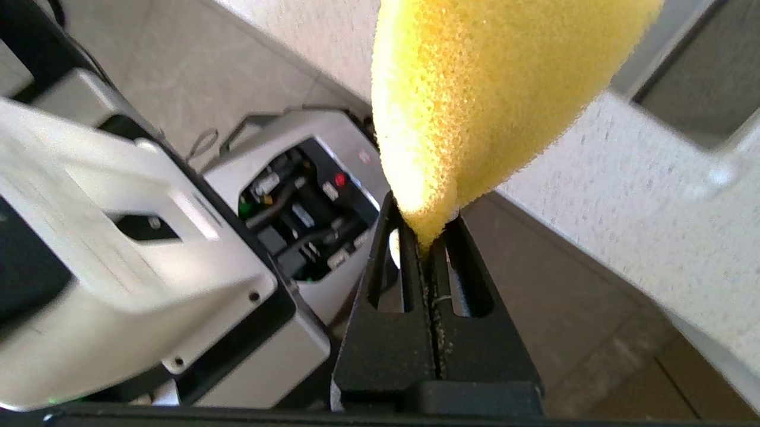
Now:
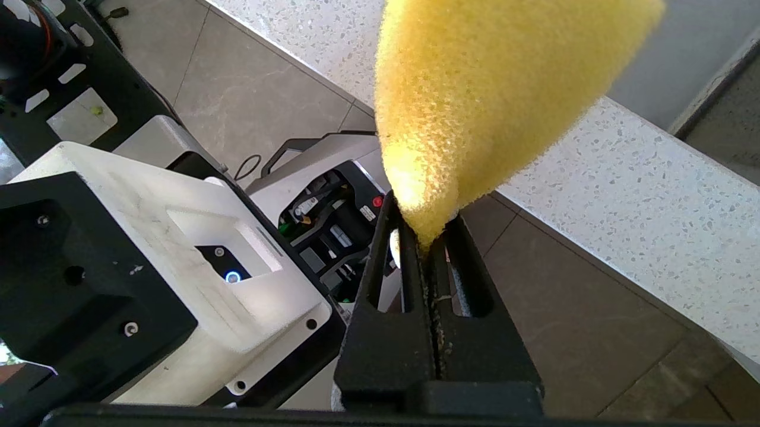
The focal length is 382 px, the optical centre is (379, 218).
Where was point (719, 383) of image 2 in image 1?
[664, 353]
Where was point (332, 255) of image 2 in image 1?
[295, 235]
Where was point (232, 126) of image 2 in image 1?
[190, 101]
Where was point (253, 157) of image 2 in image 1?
[210, 133]
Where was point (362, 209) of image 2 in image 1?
[324, 186]
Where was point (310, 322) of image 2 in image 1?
[253, 296]
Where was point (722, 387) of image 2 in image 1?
[667, 356]
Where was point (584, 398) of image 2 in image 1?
[543, 371]
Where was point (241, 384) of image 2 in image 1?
[179, 361]
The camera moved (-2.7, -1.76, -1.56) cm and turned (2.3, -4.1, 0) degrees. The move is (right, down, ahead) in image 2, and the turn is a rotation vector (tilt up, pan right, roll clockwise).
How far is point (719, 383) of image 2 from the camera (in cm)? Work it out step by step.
In image 1: (664, 353)
Lens distortion: too large to triangulate
Depth ≈ 114.5 cm
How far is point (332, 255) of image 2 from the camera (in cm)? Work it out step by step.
In image 1: (295, 235)
Lens distortion: small
Corrected for the turn = (295, 235) rotated by (-2.3, 4.1, 0) degrees = (323, 250)
Parallax in x = 323 - 332 = -9 px, too small to triangulate
Depth ≈ 121.8 cm
